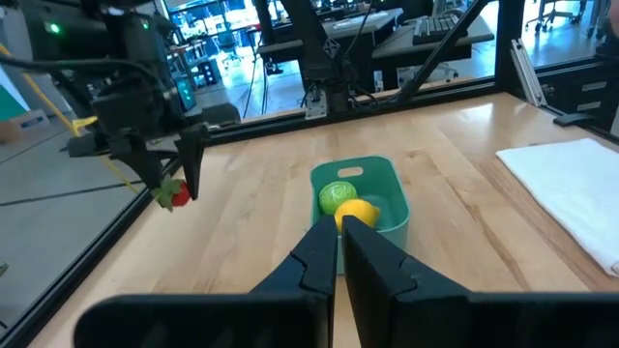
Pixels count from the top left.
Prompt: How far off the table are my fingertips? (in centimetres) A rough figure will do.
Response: 17

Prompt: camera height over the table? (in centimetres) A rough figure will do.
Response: 24

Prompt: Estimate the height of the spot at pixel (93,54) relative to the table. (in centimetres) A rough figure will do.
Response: 25

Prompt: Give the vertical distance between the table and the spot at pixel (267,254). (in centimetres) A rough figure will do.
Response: 0

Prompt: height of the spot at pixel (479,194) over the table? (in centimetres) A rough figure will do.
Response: 0

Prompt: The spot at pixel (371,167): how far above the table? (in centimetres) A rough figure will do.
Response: 5

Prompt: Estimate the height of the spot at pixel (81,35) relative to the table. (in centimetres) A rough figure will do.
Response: 26

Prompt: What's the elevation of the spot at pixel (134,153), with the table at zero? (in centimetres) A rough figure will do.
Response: 15

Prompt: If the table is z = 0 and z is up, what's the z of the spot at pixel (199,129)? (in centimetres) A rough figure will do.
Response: 15

